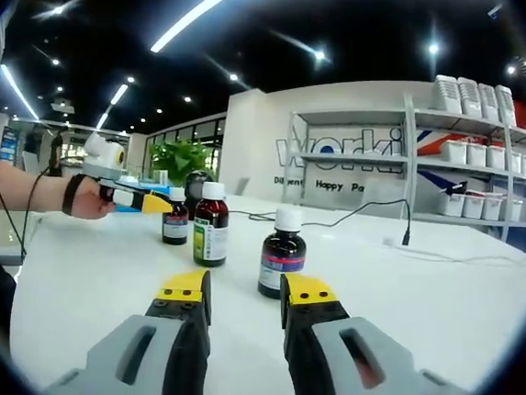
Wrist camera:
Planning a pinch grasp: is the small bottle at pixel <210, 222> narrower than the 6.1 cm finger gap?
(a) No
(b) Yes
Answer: (b)
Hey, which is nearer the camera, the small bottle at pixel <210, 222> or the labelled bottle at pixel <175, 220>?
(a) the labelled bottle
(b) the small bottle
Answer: (b)
